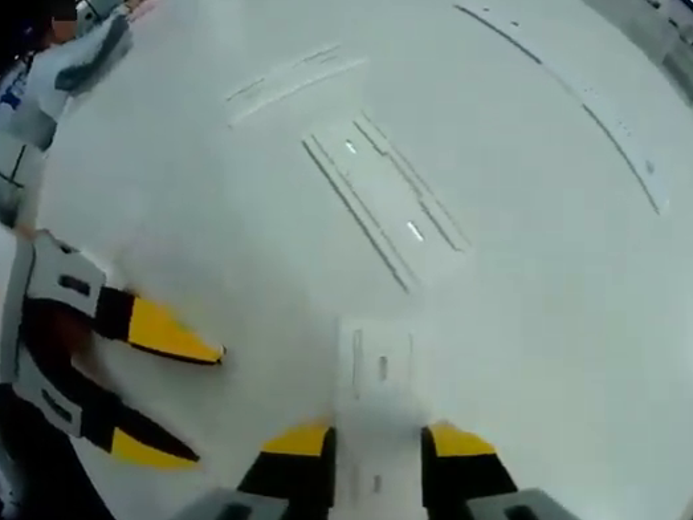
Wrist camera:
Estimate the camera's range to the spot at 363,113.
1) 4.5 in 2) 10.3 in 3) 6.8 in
3
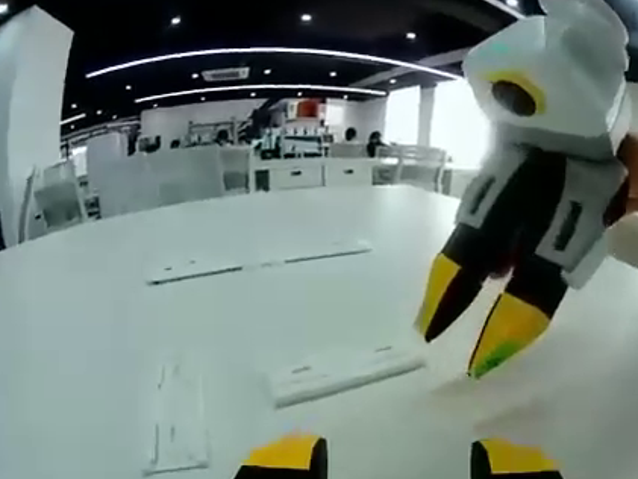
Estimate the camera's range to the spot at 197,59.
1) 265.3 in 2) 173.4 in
2
